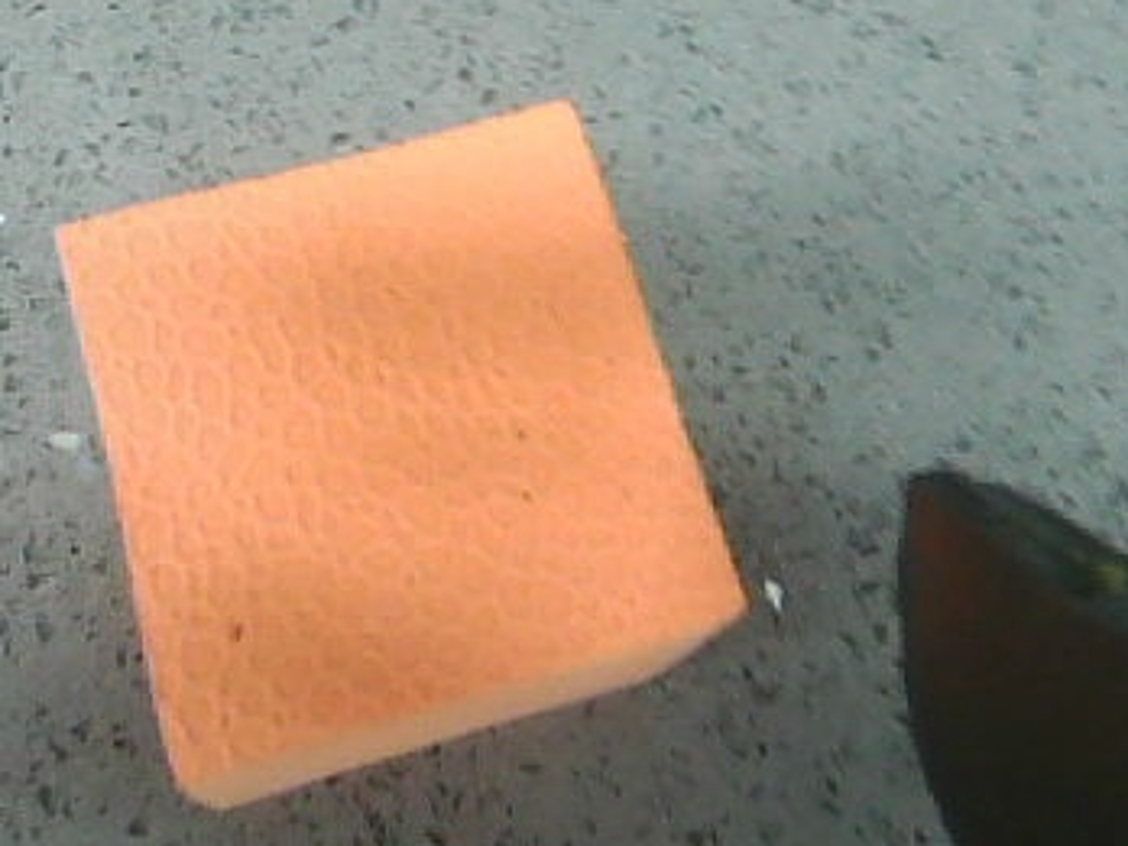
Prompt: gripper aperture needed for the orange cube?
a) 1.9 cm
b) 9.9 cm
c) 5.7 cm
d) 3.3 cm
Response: c)

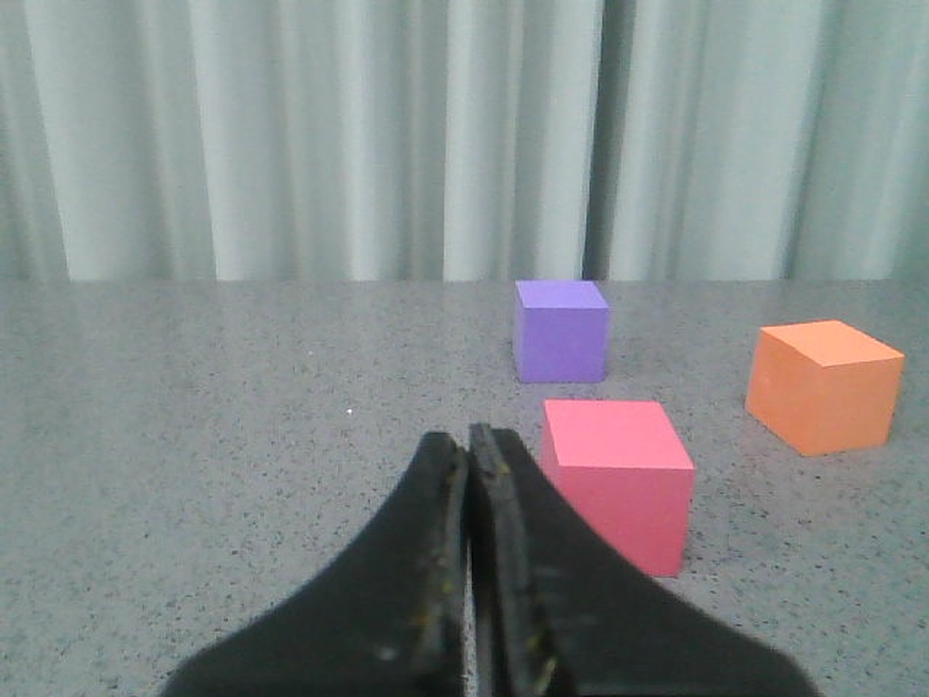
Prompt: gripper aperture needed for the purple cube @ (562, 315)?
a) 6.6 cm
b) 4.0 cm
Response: a)

